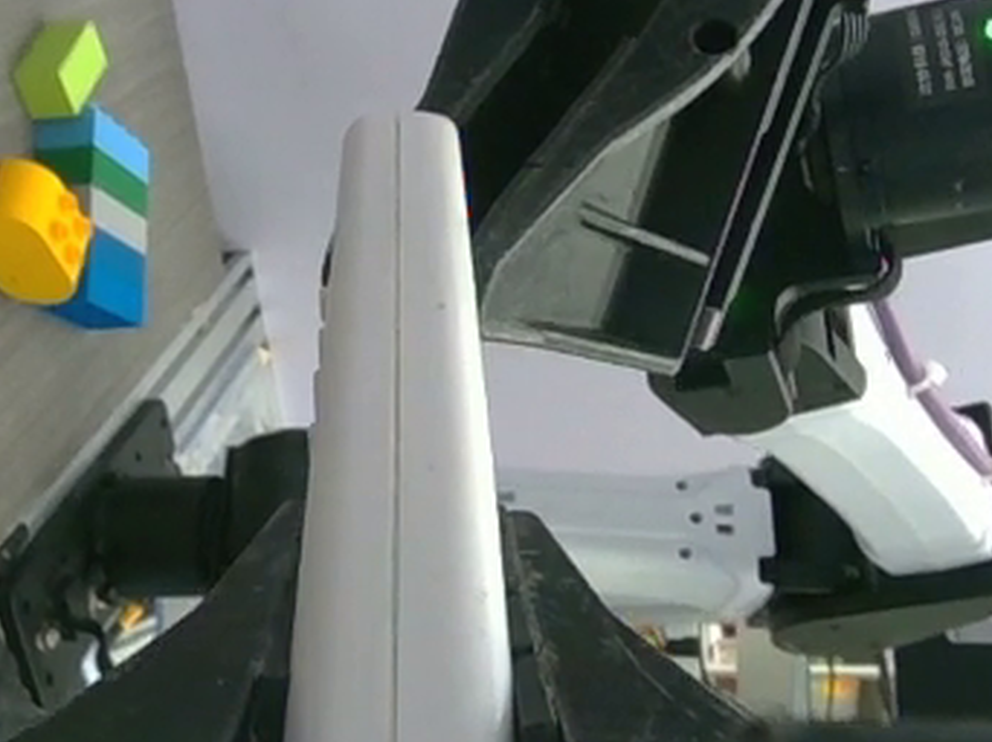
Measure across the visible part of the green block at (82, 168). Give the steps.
Actual span ≈ 5.8 cm
Edges: (42, 153), (145, 193)
Span in the image = √((145 − 42)² + (193 − 153)²) = 110 px
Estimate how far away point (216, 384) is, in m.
0.833
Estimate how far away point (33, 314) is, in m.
0.603
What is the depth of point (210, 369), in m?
0.827
